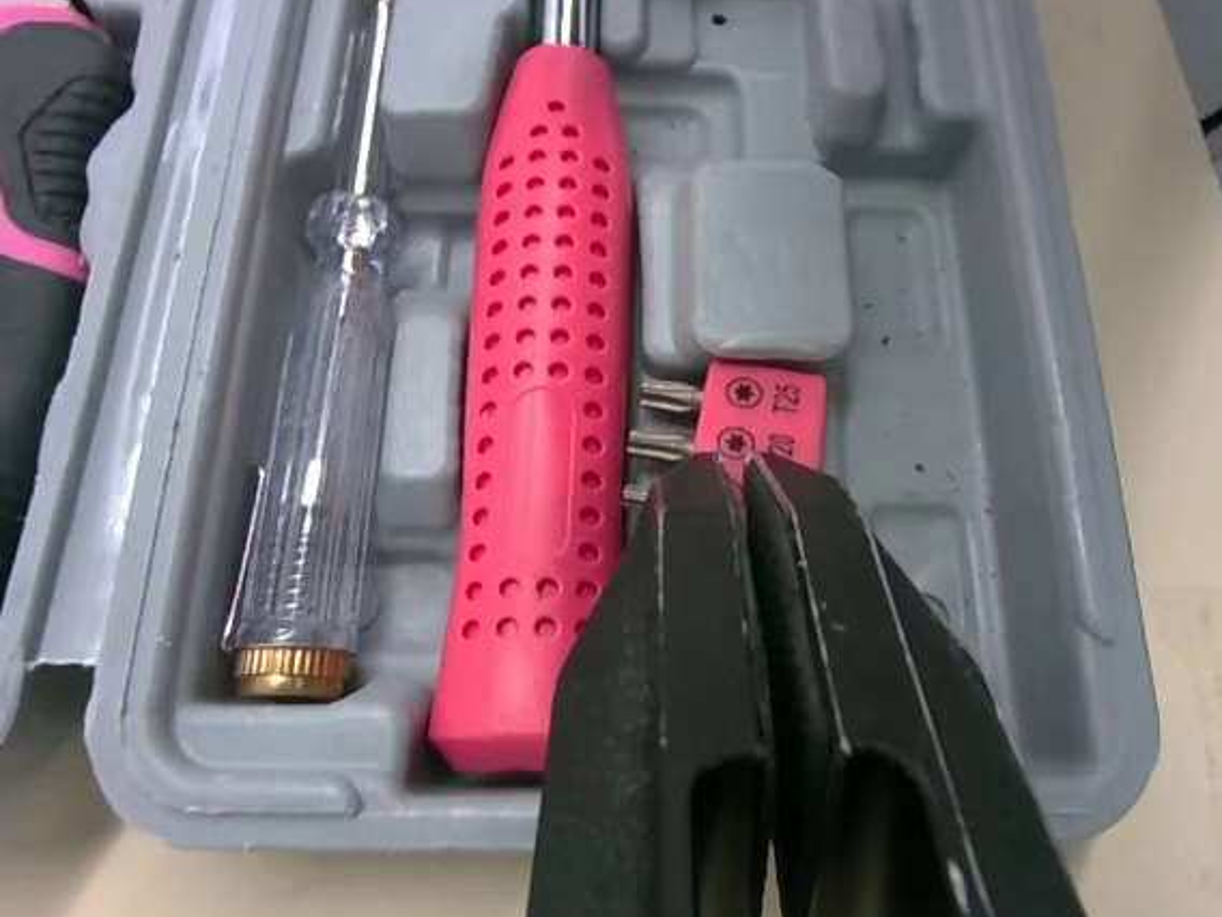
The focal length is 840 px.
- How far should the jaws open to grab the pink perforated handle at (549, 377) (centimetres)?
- 2.2 cm
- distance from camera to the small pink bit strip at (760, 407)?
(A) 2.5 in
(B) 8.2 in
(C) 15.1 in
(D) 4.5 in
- (D)
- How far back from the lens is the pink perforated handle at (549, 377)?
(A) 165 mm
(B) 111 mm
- (B)
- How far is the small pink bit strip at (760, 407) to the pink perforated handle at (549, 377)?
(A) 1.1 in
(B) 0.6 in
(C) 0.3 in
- (A)
